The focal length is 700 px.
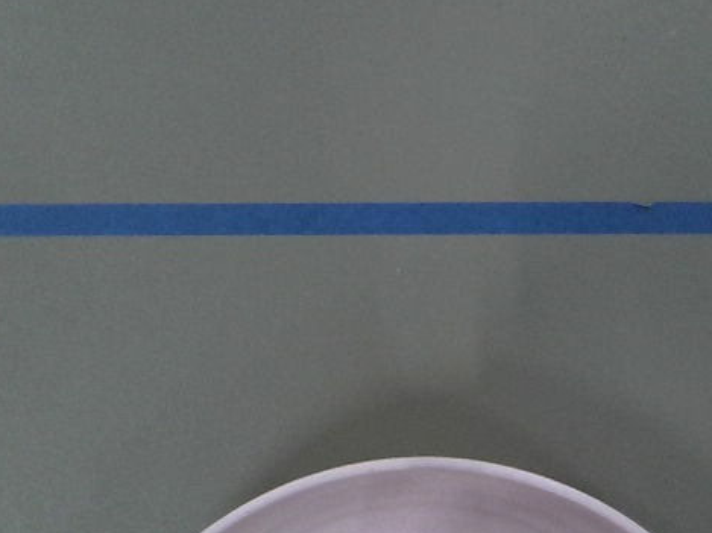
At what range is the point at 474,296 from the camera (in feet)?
0.716

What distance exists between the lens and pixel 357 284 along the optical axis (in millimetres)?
221

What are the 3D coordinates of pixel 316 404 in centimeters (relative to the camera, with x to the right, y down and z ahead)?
(-1.2, 4.3, 22.3)

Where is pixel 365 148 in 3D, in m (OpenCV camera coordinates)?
(0.003, -0.037, 0.220)

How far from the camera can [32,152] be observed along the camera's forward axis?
0.228 m

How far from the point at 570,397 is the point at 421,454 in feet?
0.164

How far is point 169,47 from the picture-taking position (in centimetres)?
22.4

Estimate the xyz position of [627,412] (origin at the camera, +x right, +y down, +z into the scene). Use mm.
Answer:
(84, 45, 215)

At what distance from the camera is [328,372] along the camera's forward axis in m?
0.222

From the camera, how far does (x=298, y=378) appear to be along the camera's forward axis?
0.223 metres

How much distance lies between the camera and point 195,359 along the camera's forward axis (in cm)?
22.5

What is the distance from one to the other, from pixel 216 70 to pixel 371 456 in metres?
0.130

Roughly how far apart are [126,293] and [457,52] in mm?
128

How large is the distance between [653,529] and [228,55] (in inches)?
7.82

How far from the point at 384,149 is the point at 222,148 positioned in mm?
51

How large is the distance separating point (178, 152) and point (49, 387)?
0.279 ft

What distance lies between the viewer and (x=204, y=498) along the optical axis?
22.6 centimetres

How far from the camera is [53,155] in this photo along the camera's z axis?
22.7 centimetres
